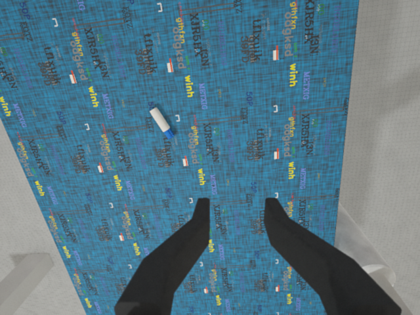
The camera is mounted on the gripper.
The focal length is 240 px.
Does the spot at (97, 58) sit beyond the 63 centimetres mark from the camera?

nope

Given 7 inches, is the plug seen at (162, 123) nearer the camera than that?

nope

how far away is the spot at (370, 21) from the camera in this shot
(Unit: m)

Its depth is about 0.936 metres.

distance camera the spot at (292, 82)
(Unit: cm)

Depth: 36.9 centimetres.

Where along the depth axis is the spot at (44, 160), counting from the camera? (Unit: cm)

About 44.7 centimetres.

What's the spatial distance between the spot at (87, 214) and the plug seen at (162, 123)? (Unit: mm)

260 millimetres or so.

